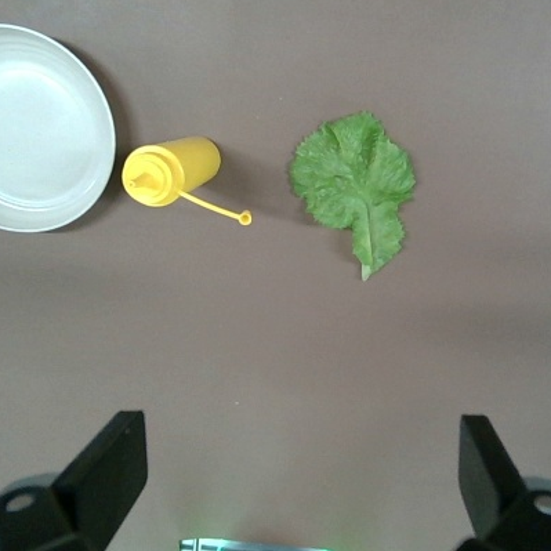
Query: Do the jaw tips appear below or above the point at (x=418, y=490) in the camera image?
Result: The jaw tips appear above the point at (x=418, y=490) in the camera image.
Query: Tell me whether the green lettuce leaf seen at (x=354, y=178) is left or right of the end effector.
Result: Right, that's it.
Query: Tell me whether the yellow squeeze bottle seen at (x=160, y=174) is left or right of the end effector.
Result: Left, that's it.
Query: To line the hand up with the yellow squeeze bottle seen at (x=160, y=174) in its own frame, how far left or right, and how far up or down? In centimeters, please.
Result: You'd move 12.3 cm left and 7.5 cm up.
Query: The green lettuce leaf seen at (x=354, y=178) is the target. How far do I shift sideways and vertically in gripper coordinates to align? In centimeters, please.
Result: The gripper should go 2.5 cm right and 7.0 cm up.
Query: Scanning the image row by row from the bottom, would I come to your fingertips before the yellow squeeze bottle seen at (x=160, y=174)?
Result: Yes.
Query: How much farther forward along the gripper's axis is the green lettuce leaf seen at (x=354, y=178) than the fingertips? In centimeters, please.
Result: 37.8 cm forward.
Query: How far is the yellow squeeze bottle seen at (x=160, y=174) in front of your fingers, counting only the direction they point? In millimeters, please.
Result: 247 mm.
